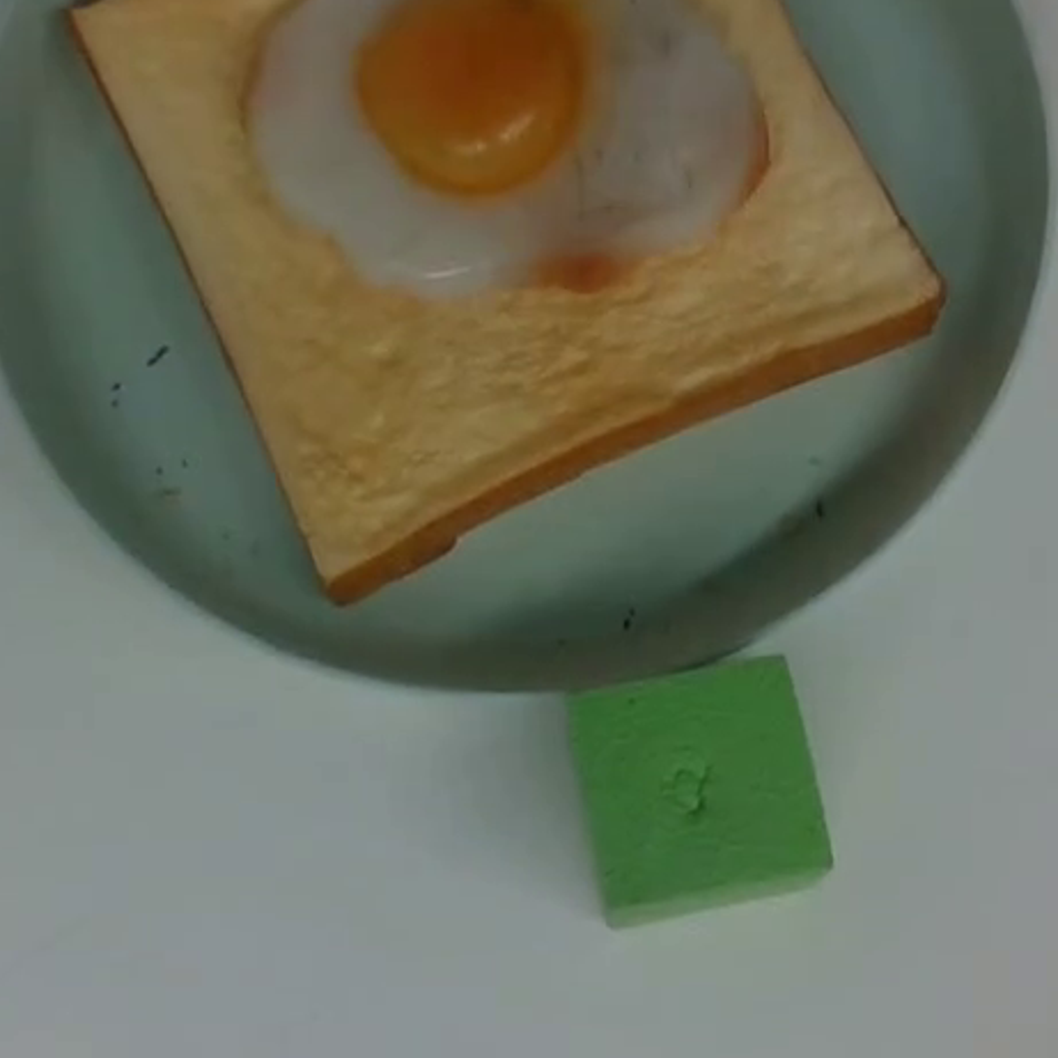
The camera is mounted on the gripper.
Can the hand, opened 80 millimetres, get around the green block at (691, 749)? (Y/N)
Y

